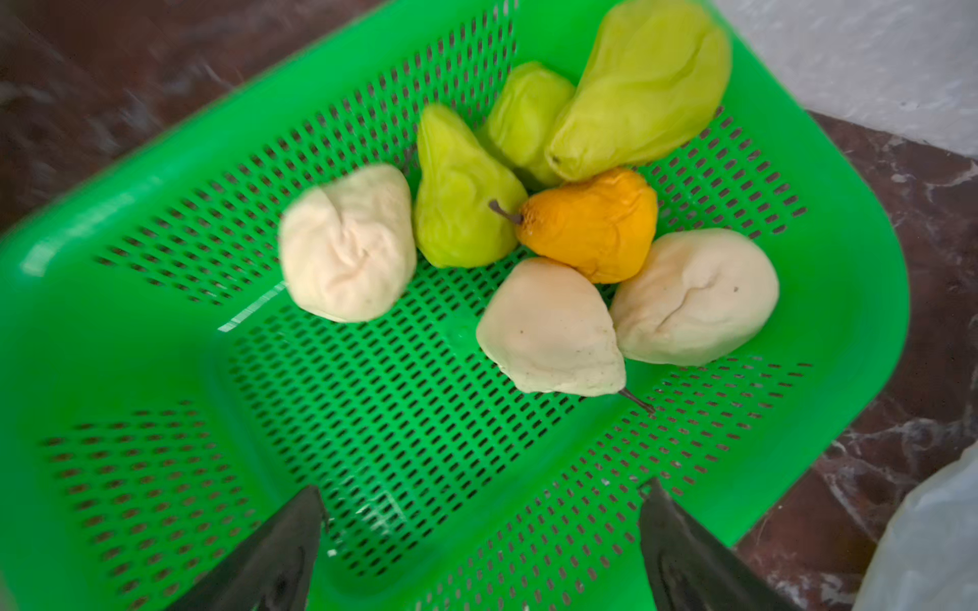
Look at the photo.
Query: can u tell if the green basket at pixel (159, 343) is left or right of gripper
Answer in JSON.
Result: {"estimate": "left"}
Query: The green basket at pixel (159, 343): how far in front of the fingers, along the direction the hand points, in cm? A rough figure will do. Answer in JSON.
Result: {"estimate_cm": 10}
